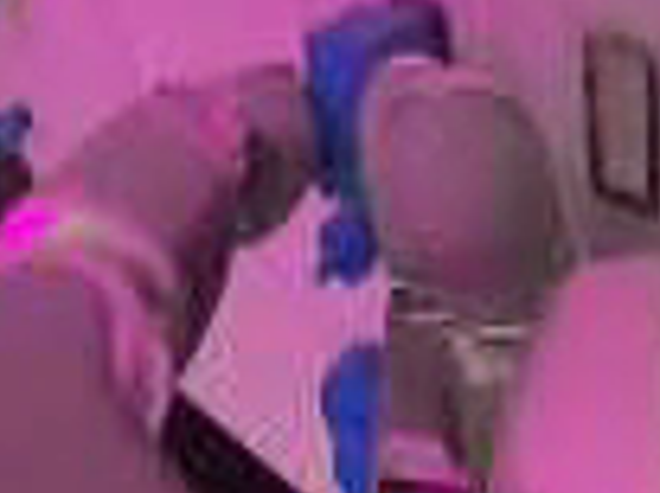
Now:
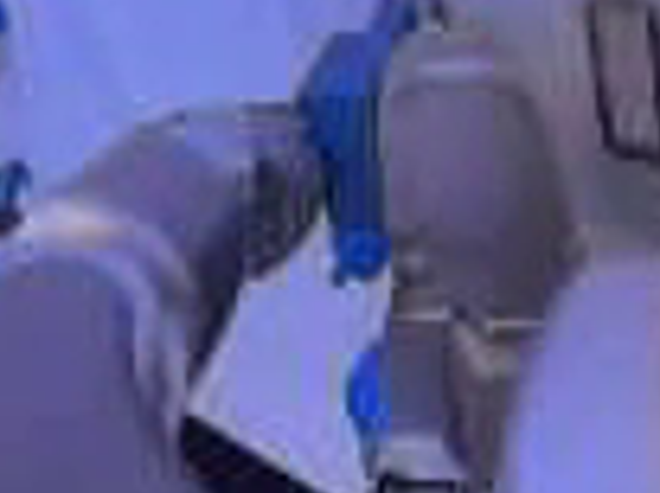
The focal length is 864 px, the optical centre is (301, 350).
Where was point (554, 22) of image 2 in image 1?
[552, 56]
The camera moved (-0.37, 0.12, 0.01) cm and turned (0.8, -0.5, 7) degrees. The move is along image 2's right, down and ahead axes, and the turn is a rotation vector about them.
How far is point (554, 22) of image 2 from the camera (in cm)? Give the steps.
Same point in image 1: (552, 56)
Lens distortion: too large to triangulate
Estimated depth ≈ 12.0 cm
